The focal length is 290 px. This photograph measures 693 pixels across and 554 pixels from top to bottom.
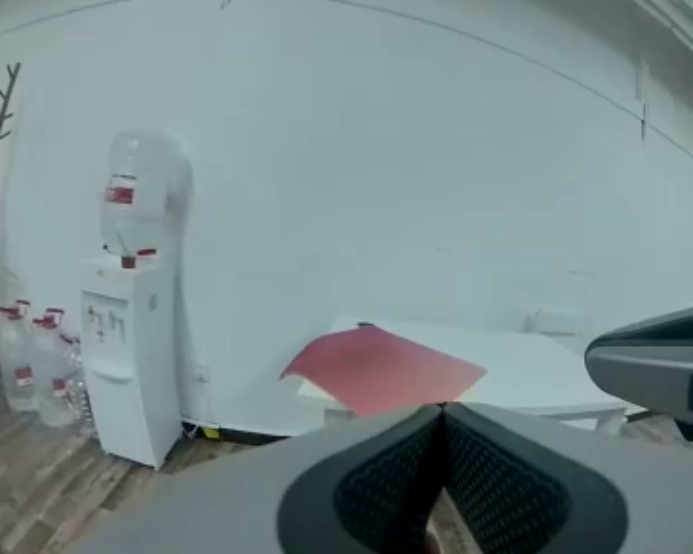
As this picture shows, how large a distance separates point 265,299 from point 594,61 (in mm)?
2226

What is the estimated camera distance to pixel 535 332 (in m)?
1.172

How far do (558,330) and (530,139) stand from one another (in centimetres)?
98.6

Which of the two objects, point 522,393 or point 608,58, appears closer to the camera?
point 522,393

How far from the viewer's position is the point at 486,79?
3.572ft

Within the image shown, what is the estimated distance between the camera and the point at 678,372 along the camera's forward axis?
0.204 ft

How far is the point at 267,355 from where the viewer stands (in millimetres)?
1289

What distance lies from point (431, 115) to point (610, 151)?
1.091 m

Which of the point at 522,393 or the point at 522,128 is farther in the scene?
the point at 522,128

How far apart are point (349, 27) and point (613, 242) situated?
180.5 centimetres

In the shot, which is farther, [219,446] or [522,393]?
[219,446]

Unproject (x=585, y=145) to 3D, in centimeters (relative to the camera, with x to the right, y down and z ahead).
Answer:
(123.1, -72.3, 109.0)

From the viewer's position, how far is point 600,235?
3.762ft

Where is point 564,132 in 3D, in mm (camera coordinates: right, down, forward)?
(1080, -769, 1090)

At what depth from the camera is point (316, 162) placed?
118.1 centimetres

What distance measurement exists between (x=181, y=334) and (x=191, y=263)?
1.051ft

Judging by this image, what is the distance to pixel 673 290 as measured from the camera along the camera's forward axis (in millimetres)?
1152

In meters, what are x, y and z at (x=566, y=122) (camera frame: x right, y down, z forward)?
(1.097, -0.829, 1.084)

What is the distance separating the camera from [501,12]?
102.7cm

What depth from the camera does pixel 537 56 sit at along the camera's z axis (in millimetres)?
1045

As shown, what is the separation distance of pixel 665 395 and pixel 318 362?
26.28 inches
